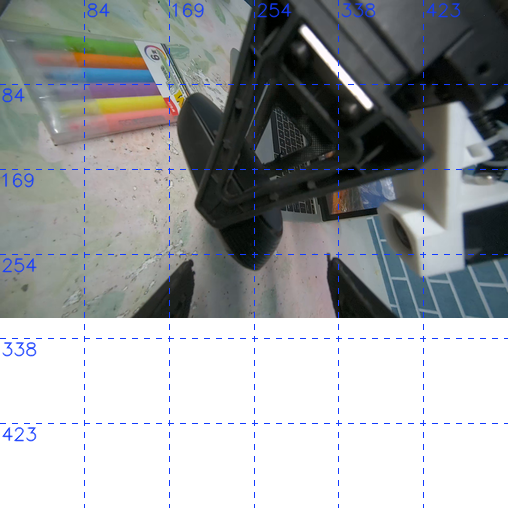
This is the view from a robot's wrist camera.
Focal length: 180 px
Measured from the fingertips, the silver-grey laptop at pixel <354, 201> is 29.4 cm away.
